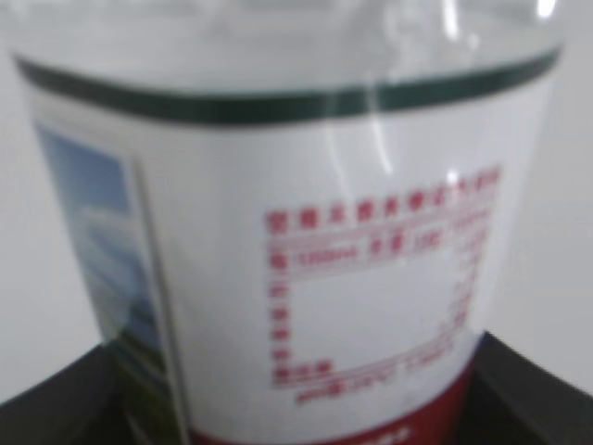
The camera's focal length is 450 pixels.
Find the depth of point (x=1, y=165). [millimetres] Number only.

385

I'm trying to figure out if point (x=24, y=288) or point (x=567, y=210) is closer to the camera. Which?

point (x=567, y=210)

Give the depth of point (x=561, y=224) relative to the camera. [millimetres] Number only.

310

What's the distance to point (x=561, y=198) from the camera position? [millimetres] Number only.

310

So how far is point (x=561, y=198) from point (x=1, y=165)? [millimetres] Number only.

435

what is distance of point (x=16, y=310) to the camera
[millimetres] Number only.

361

